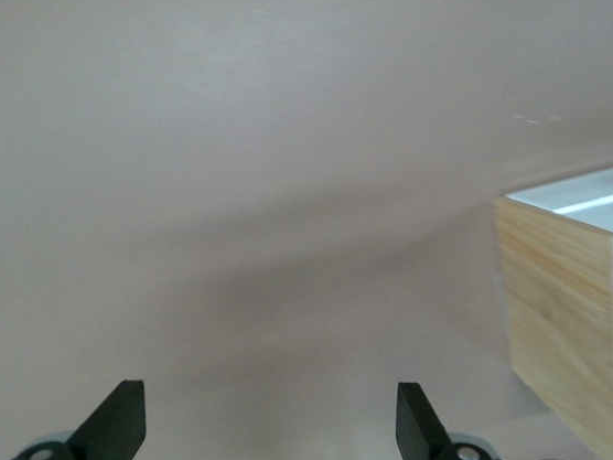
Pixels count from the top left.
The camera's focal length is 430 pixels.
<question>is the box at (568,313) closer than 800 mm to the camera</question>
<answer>yes</answer>
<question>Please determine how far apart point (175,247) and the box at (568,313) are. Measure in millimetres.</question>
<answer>443</answer>
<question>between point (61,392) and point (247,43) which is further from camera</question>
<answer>point (61,392)</answer>
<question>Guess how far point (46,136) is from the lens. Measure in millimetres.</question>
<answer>476</answer>
